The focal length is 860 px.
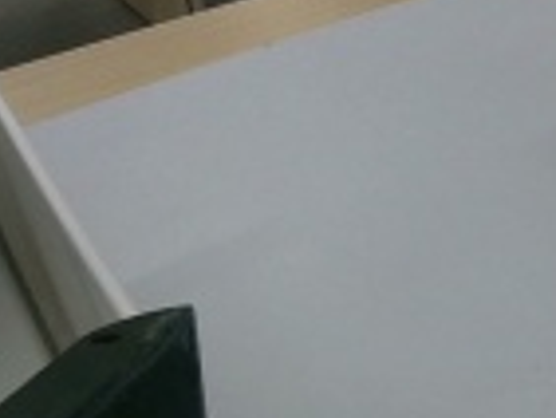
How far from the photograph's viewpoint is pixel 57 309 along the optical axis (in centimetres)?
26.4

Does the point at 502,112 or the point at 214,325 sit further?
the point at 502,112

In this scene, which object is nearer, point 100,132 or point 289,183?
point 289,183

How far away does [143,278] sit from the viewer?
32.5 centimetres

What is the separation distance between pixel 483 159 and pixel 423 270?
0.247 ft

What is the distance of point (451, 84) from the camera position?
16.29 inches

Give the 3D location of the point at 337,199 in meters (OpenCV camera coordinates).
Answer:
(0.024, -0.004, 0.350)

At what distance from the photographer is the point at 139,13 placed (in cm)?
206.9

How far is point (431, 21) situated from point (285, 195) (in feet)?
0.555

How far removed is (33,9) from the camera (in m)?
2.158

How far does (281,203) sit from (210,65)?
0.402 ft

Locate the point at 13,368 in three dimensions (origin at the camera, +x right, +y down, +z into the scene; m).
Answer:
(-0.073, 0.046, 0.263)

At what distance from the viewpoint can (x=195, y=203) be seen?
359 mm

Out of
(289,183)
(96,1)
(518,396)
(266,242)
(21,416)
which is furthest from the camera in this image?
(96,1)

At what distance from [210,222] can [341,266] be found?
57 mm

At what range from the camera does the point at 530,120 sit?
385 mm

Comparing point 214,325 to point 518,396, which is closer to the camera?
point 518,396

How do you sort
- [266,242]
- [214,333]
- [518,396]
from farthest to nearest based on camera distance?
[266,242]
[214,333]
[518,396]

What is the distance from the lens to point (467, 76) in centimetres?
41.9

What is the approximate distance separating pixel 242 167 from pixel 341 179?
0.139 ft

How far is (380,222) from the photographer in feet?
1.100

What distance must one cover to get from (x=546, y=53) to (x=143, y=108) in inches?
7.82

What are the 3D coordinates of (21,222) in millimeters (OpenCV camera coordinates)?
(-69, 5, 265)
